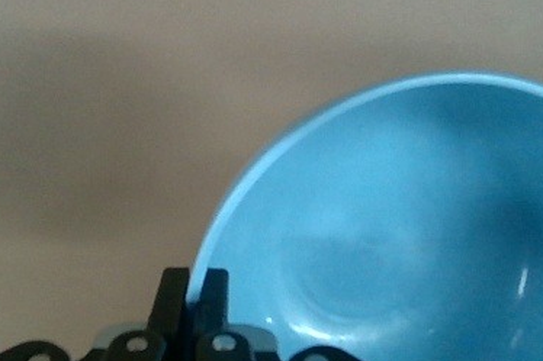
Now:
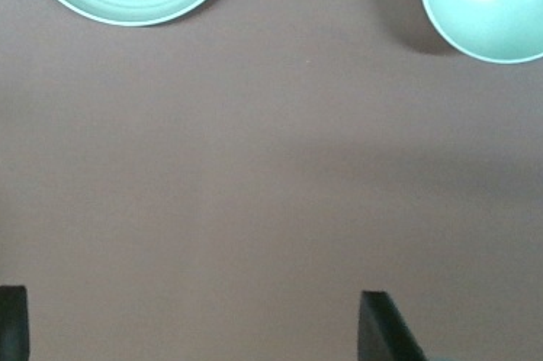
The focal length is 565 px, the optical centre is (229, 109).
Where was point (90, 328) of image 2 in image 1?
out of view
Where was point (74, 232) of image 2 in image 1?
out of view
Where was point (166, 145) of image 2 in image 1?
out of view
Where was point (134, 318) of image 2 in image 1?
out of view
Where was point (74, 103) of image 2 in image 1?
out of view
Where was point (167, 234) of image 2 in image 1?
out of view
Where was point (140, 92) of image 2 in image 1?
out of view
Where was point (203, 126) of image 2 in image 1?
out of view
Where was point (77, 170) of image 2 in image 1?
out of view
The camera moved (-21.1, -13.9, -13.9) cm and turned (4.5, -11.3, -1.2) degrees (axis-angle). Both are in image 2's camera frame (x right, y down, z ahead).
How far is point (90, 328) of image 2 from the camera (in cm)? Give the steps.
Same point in image 1: out of view, so can't triangulate
Depth ≈ 55.3 cm
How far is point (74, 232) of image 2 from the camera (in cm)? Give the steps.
Same point in image 1: out of view, so can't triangulate
Depth ≈ 53.4 cm
